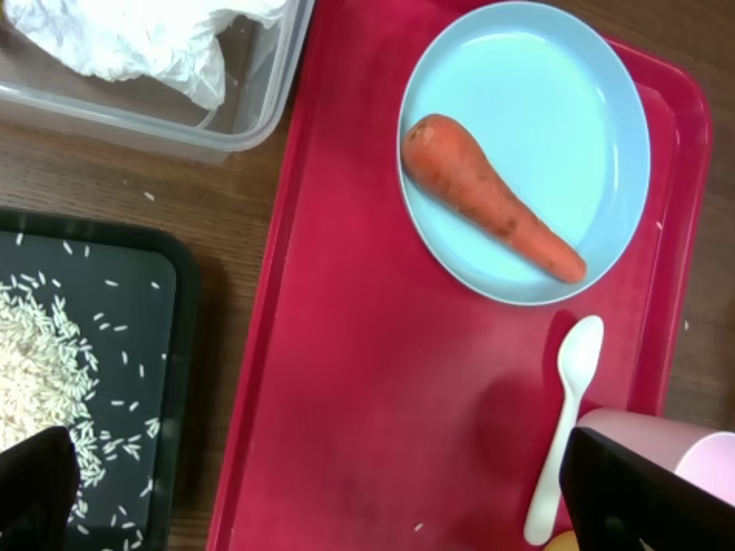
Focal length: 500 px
A string stretched from pixel <298, 402> to pixel <102, 368> would measure 108 mm.
Pixel <11, 124> sits 232 mm from the camera.
The distance between the lens and pixel <565, 273> is 331 mm.
Straight-line distance, pixel <355, 51> to pixel <677, 439>: 287 mm.
